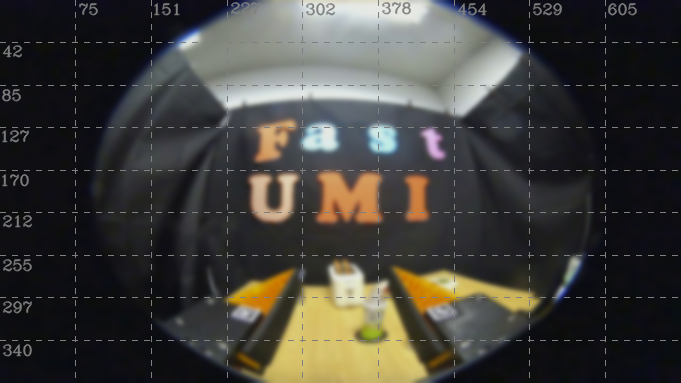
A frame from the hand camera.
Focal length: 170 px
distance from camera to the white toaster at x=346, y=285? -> 0.525 metres
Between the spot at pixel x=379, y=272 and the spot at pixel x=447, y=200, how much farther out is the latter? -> 0.162 metres
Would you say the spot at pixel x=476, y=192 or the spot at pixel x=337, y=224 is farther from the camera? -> The spot at pixel x=476, y=192
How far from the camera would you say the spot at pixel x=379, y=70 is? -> 2.115 metres
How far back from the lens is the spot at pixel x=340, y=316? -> 0.439 metres
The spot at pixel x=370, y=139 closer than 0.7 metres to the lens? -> No
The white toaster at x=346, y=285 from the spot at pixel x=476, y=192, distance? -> 1.152 metres
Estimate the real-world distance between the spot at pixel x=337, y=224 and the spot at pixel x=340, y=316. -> 0.511 metres
